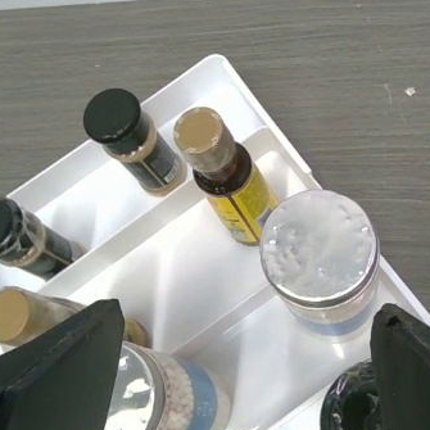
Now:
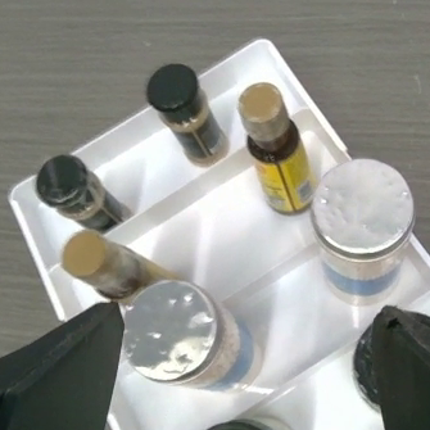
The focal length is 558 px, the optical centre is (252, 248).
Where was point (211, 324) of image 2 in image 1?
[149, 391]
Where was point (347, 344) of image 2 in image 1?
[323, 388]
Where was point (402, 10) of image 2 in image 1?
[367, 14]
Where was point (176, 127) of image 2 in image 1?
[122, 157]
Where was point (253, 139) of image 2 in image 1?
[197, 170]
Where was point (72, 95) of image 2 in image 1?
[19, 125]
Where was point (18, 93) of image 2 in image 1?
out of view
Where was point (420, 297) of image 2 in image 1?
hidden
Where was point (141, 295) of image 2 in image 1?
hidden
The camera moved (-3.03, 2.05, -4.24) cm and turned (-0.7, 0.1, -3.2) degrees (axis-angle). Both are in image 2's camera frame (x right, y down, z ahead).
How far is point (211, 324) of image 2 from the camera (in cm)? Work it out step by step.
Same point in image 1: (149, 391)
Lens distortion: small
With the camera's turn undone = (149, 391) rotated by (0.7, -0.1, 3.2) degrees = (141, 378)
Disparity in x = 141 - 211 = -70 px
Pixels from centre = 141 - 252 = -111 px
Depth = (focal length · move right - pixels from centre · move ahead) / disparity = (558 · (-3.03) - (-111) · (-4.24)) / (-70) = (-1690.74 - 470.64) / (-70) = -2161.38 / (-70) = 30.9 cm
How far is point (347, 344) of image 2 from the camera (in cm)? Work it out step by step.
Same point in image 1: (323, 388)
Lens distortion: small
With the camera's turn undone = (323, 388) rotated by (0.7, -0.1, 3.2) degrees = (314, 384)
Disparity in y = 384 - 344 = 40 px
Pixels from centre = 384 - 248 = 136 px
Depth = (focal length · move down - pixels from centre · move ahead) / disparity = (558 · 2.05 - 136 · (-4.24)) / 40 = (1143.9 - (-576.64)) / 40 = 1720.54 / 40 = 43.0 cm
